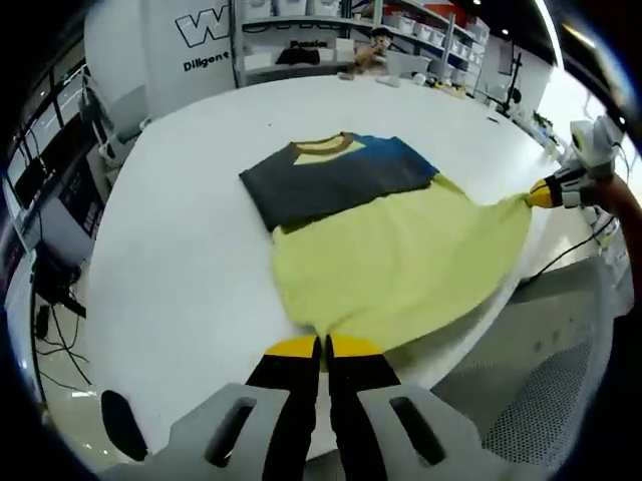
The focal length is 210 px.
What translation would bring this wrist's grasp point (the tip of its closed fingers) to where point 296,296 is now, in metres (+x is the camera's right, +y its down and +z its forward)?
(-0.028, 0.008, 0.095)

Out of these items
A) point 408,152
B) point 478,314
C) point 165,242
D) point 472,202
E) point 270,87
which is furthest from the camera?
point 270,87

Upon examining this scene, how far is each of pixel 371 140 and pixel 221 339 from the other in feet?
1.35

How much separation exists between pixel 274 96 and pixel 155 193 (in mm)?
480

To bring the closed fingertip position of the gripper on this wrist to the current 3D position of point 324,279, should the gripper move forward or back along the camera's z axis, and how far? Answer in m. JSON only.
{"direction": "forward", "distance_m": 0.099}

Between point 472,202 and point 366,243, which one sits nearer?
point 366,243

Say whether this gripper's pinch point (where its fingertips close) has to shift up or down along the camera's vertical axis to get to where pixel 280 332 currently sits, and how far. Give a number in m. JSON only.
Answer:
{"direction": "down", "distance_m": 0.043}

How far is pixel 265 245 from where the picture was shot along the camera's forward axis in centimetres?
25.8

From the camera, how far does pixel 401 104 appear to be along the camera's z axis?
54.5 cm

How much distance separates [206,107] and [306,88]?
37.1 cm

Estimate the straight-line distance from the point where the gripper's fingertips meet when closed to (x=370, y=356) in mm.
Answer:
48

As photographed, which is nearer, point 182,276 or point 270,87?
point 182,276

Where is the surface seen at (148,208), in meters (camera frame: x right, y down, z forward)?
(-0.336, -0.061, 0.299)

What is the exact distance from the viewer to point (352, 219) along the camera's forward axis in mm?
275

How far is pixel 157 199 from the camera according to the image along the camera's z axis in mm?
310

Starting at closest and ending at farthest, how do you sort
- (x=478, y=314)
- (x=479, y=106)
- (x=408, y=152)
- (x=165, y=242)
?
1. (x=478, y=314)
2. (x=165, y=242)
3. (x=408, y=152)
4. (x=479, y=106)

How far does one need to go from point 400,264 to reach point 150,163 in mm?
605

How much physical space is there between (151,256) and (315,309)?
10.34 inches

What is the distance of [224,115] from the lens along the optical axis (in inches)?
19.62

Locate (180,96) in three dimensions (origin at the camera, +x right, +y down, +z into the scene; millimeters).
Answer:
(-1623, -1613, 1537)

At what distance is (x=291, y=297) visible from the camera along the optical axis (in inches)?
8.65

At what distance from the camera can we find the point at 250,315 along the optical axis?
0.690 feet

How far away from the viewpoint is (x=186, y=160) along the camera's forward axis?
1.226 feet

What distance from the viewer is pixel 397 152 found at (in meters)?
0.36

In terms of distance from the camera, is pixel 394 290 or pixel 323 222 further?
pixel 323 222

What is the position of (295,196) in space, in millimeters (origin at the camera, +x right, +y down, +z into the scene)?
(-42, -62, 293)

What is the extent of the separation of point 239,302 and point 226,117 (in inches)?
21.07
